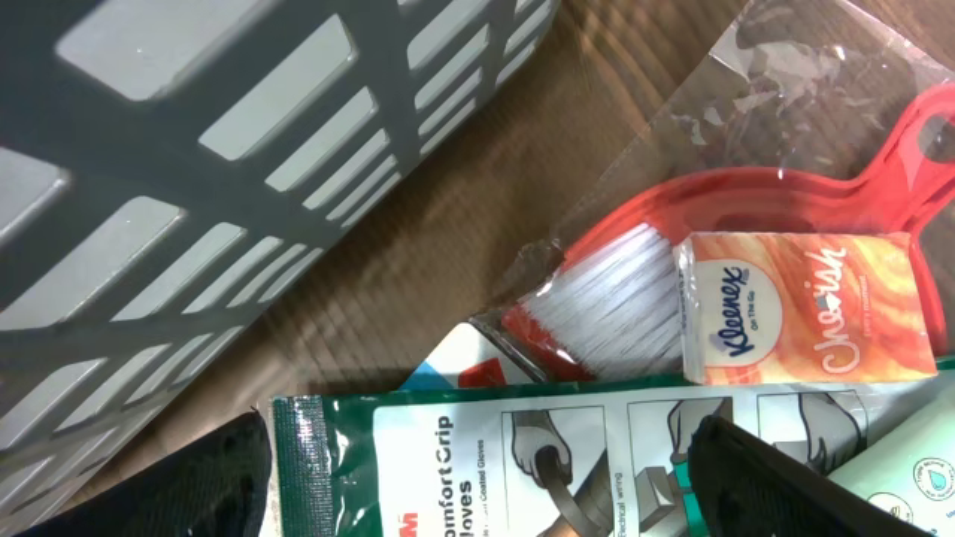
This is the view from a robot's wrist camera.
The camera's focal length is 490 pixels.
The red brush at x=599, y=322, left of the hand or right of it? -> Right.
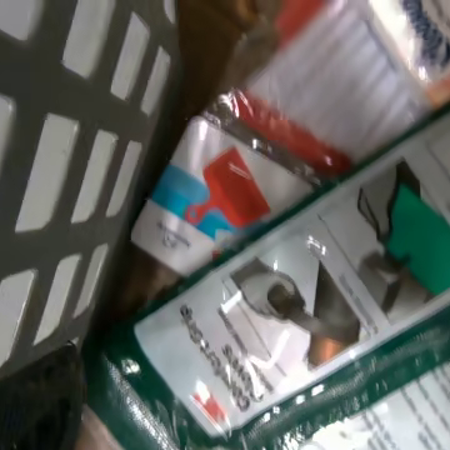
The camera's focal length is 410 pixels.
The packet at x=376, y=60, left of the hand or right of it? -> Right.
